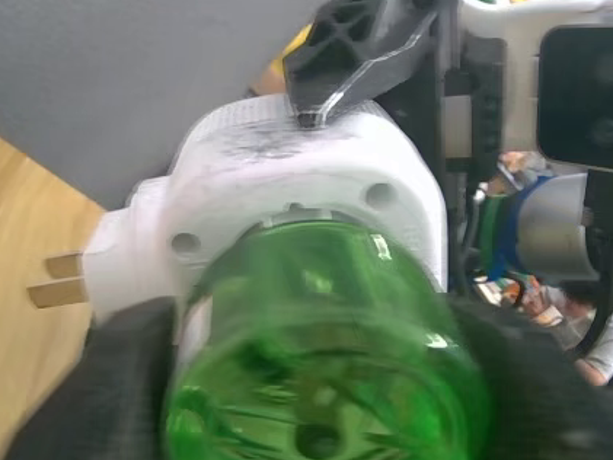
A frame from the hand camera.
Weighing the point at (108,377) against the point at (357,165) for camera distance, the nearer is the point at (108,377).
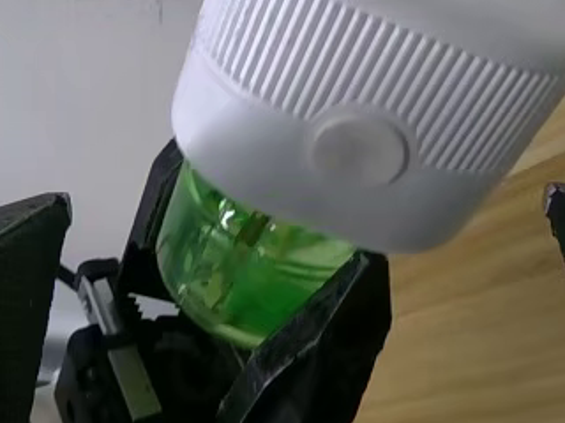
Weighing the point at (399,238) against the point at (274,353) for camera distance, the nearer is the point at (399,238).
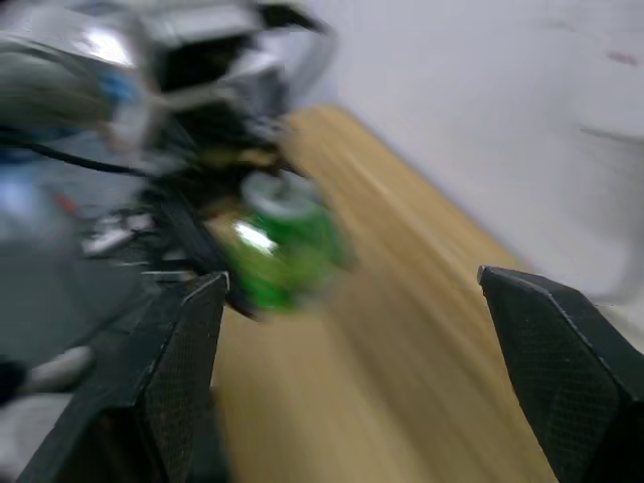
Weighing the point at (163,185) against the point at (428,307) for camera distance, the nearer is the point at (163,185).
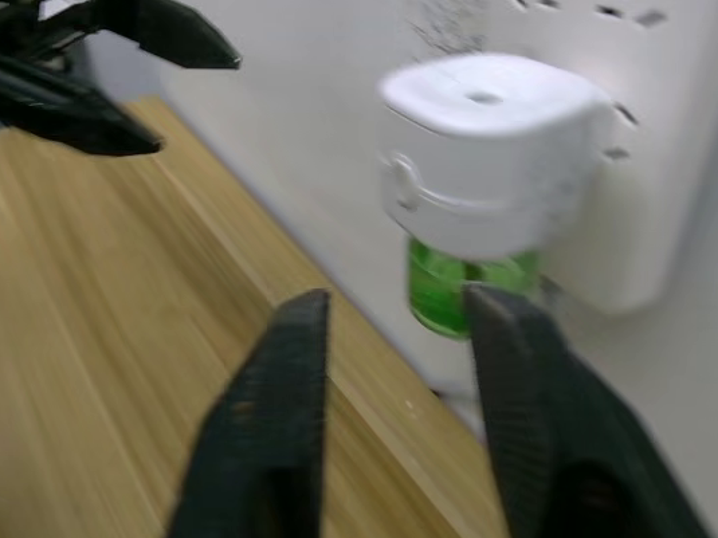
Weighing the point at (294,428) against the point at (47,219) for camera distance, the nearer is the point at (294,428).
